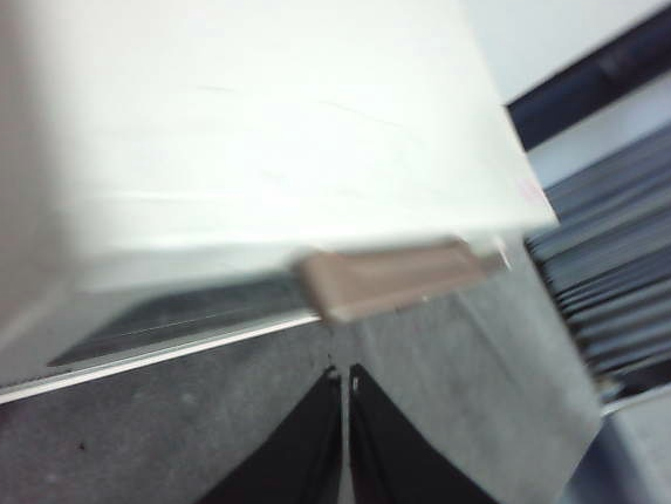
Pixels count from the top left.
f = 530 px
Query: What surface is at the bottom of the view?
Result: A dark grey, flat surface
Query: What depth would a depth sensor at the camera report for the beige handle seen at (396, 280)? Measure in cm. Answer in a sentence.
Result: Its depth is about 22.0 centimetres.
Query: Which object lies further away from the lens, the point at (113, 477) or the point at (230, 374)? Tell me briefly.
Result: The point at (230, 374), I'd say.
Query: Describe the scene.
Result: A large, bright white panel fills the upper part of a blurry, tilted view, with a brownish piece beneath its edge. Black gripper fingers reach in from the bottom over a dark grey surface. Blue-grey stripes run along the right side.
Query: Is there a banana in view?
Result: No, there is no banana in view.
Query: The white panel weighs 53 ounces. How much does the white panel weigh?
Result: 53 ounces
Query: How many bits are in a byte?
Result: Eight bits
